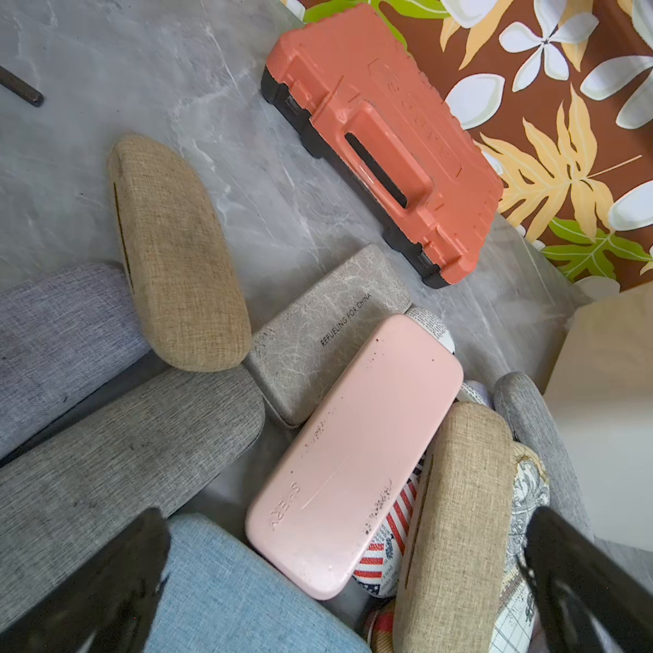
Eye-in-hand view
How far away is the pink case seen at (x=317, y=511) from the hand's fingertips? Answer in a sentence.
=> The distance separating the pink case from the fingertips is 5.1 inches.
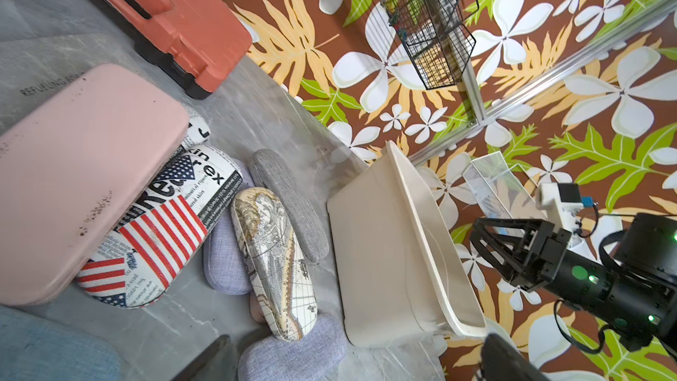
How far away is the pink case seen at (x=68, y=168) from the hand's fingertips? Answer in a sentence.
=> The distance separating the pink case from the fingertips is 8.4 inches.
